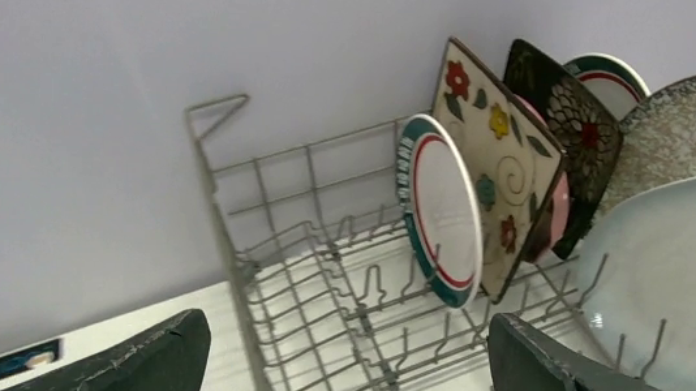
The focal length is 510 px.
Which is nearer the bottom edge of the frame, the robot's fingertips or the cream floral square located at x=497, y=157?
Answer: The robot's fingertips.
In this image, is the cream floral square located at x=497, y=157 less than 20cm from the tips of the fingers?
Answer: Nope.
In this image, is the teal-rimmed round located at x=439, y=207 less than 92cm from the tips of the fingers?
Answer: Yep.
